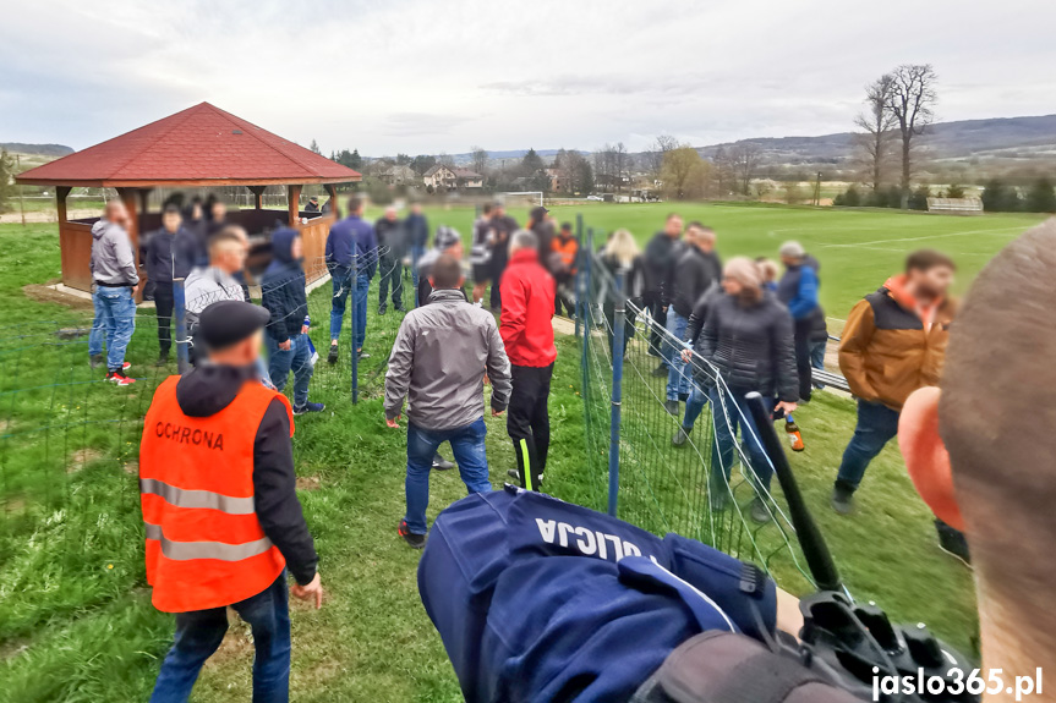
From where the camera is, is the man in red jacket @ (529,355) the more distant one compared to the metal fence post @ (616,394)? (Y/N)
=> Y
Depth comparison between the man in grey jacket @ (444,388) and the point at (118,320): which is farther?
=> the point at (118,320)
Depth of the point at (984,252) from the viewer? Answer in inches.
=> 43.7in
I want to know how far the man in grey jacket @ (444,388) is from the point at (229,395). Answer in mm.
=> 1630mm
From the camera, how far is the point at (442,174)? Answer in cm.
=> 203.0cm
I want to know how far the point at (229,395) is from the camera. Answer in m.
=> 2.873m
